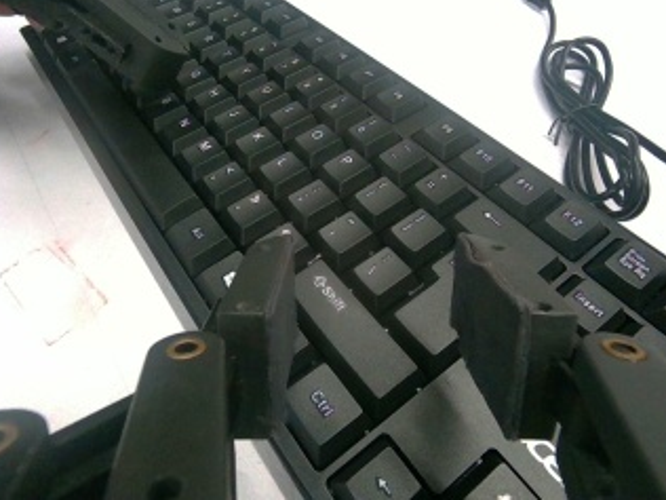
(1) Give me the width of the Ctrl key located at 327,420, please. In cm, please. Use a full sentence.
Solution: Side to side, the width of the Ctrl key located at 327,420 is about 1.7 cm.
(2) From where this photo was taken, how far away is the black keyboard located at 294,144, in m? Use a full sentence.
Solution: The black keyboard located at 294,144 lies at roughly 0.178 m from the camera.
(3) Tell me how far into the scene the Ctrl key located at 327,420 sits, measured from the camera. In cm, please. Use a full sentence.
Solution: Relative to the camera, the Ctrl key located at 327,420 sits at a depth of 11.6 cm.
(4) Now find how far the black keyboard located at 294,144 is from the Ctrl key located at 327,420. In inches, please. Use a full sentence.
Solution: A straight line from the Ctrl key located at 327,420 to the black keyboard located at 294,144 would be 4.1 in long.
